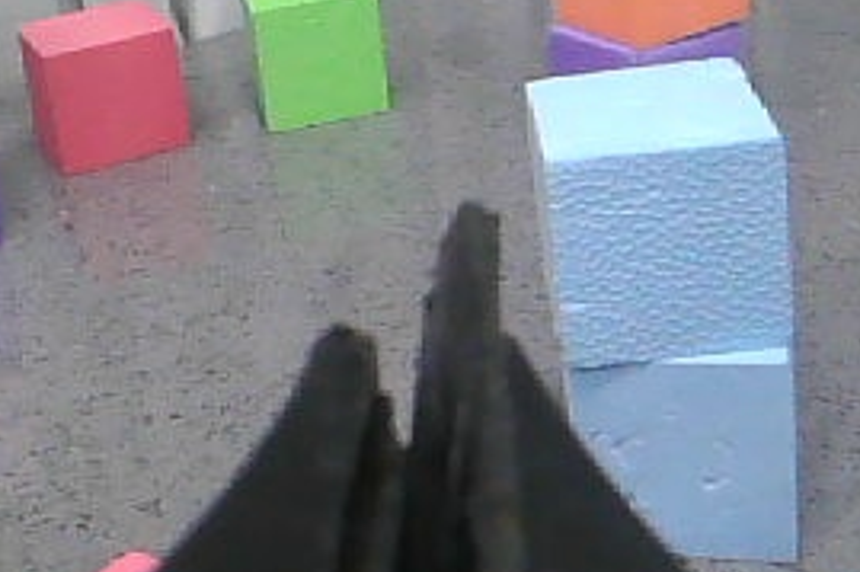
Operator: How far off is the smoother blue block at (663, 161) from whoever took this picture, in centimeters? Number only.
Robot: 39.2
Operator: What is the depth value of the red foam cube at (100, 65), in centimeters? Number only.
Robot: 71.5
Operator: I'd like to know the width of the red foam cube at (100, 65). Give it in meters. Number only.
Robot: 0.068
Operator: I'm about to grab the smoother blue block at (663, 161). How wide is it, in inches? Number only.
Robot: 2.4
